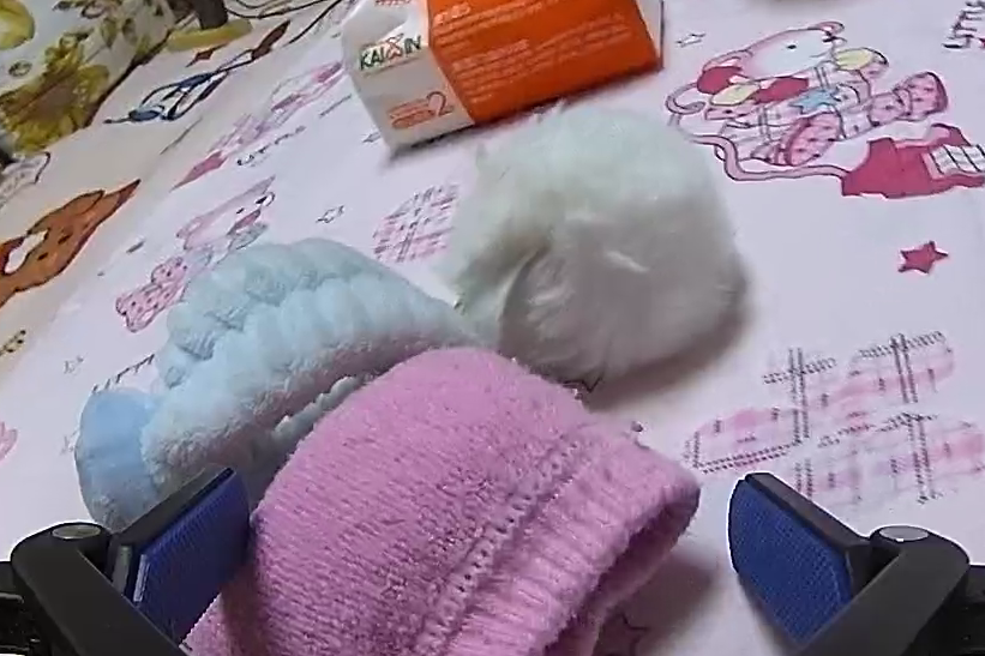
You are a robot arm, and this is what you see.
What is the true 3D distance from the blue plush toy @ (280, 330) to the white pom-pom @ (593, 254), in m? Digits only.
0.061
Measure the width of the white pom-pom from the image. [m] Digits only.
0.057
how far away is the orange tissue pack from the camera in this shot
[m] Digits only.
0.310
